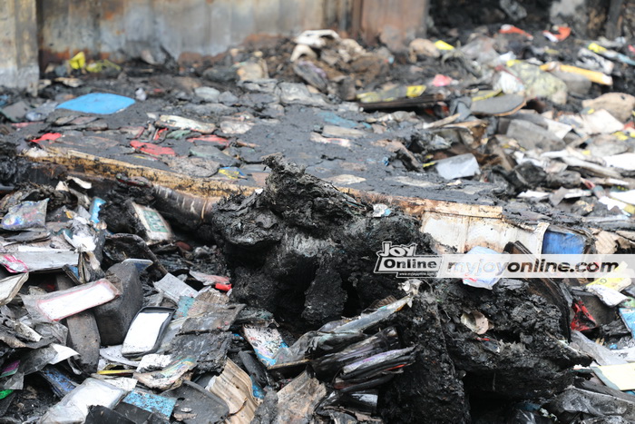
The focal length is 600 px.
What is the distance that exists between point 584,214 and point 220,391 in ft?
13.2

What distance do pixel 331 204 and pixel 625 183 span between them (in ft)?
14.0

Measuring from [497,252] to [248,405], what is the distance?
2.09 m

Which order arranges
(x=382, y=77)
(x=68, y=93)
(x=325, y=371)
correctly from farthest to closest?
(x=382, y=77) > (x=68, y=93) > (x=325, y=371)

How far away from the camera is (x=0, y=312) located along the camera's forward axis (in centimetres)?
329

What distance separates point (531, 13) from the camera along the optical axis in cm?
1170

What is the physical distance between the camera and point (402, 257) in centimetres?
342

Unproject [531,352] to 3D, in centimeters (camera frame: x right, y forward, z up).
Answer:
(111, 313, -73)

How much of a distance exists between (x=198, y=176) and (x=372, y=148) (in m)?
1.88

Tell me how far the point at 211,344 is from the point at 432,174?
2810 millimetres

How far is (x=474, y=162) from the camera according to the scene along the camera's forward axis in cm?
620

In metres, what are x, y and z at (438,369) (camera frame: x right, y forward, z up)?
(0.60, 2.98, -0.78)

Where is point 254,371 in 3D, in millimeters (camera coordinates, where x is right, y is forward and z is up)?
(-365, 3473, -923)

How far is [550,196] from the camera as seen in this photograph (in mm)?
5941

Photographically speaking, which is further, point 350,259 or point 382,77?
point 382,77

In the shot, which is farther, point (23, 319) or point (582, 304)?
point (582, 304)

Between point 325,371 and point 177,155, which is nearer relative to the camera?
point 325,371

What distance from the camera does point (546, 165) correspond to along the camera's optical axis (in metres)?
6.73

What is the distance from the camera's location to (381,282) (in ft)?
11.6

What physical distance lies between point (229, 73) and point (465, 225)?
496 centimetres

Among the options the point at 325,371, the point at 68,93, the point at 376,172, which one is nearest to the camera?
the point at 325,371

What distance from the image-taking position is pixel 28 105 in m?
6.48

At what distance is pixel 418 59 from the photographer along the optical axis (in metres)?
9.76
